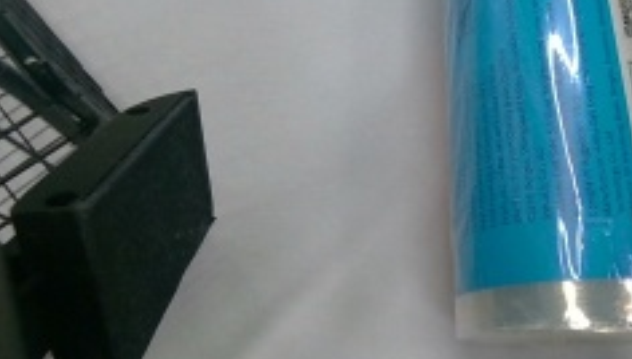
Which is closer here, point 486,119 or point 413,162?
point 486,119

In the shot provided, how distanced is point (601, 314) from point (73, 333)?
10.4 centimetres

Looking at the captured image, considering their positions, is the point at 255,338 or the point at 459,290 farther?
the point at 255,338

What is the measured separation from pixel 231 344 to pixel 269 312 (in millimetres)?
14

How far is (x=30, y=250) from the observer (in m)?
0.07

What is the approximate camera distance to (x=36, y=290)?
0.247 ft

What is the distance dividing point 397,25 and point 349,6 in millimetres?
20

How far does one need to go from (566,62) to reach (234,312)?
0.398ft

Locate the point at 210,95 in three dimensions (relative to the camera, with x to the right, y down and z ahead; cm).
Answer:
(-3.6, -3.0, 20.7)

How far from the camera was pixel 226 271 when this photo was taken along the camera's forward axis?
189mm

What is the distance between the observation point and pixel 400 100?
0.662ft

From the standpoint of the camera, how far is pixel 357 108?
20.2cm

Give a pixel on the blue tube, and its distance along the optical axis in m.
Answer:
(547, 62), 0.145 m

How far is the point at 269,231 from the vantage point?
19.2 cm

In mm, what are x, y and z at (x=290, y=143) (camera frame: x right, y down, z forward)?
(-8, -12, 200)

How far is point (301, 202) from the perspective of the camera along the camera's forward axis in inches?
7.62

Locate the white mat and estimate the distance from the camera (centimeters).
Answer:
(330,22), 21.2 centimeters

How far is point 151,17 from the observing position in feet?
0.71

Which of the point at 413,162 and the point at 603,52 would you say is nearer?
the point at 603,52
